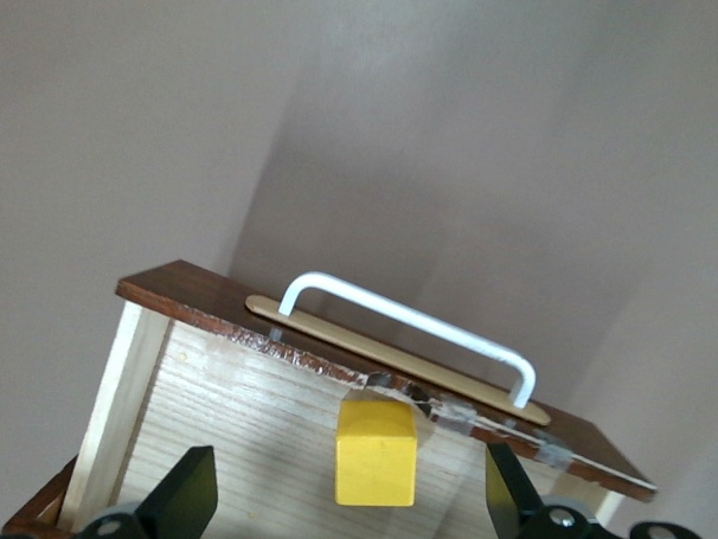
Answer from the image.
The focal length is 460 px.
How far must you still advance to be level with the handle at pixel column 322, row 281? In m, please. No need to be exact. Around 0.11 m to go.
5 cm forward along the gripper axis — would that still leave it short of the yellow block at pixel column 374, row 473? Yes.
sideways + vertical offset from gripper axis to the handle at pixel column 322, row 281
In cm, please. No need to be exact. Move 2 cm left and 5 cm up.
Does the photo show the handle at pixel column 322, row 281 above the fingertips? Yes.
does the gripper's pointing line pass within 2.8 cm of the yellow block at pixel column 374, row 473 No.
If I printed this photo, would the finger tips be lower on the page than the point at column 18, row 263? Yes.
